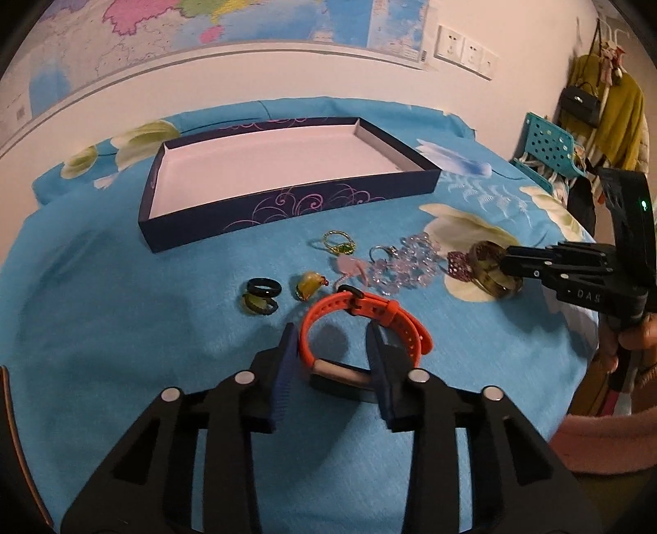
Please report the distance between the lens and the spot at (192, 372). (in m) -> 0.114 metres
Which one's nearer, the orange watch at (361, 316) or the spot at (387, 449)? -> The spot at (387, 449)
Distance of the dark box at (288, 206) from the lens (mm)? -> 199 millimetres
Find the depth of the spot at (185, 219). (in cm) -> 16.2 centimetres
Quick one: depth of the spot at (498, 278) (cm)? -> 18.6 centimetres
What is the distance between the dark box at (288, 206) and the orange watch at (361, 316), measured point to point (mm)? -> 106 millimetres
